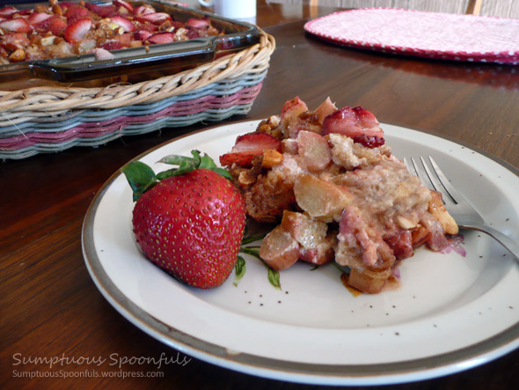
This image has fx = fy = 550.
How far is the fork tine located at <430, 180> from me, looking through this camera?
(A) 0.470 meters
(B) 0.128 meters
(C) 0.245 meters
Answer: C
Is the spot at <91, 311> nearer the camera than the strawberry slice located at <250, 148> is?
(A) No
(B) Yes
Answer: B
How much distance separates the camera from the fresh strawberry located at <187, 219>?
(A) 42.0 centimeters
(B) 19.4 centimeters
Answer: B
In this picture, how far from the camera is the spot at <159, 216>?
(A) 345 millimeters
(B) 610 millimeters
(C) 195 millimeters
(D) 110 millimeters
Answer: C
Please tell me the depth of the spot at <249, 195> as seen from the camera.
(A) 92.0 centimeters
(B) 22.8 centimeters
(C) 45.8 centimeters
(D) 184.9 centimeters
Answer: B
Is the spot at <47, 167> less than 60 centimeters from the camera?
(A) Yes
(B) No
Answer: A
